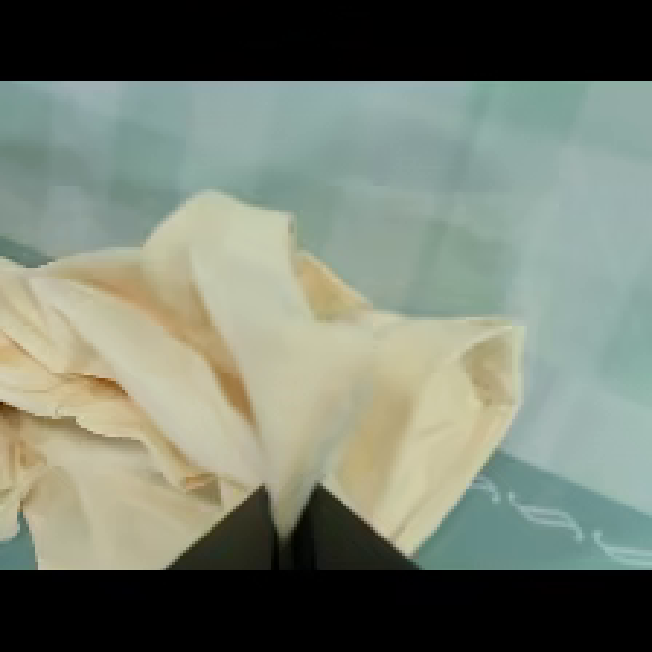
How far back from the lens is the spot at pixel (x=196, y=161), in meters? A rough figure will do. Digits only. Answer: 0.31
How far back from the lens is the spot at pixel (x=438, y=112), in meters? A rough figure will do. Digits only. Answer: 0.26
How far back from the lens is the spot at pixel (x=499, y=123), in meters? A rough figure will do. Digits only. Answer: 0.25
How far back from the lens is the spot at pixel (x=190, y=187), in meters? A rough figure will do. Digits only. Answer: 0.32
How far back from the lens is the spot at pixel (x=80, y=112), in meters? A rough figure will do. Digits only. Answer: 0.33
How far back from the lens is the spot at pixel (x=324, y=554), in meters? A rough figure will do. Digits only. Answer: 0.15
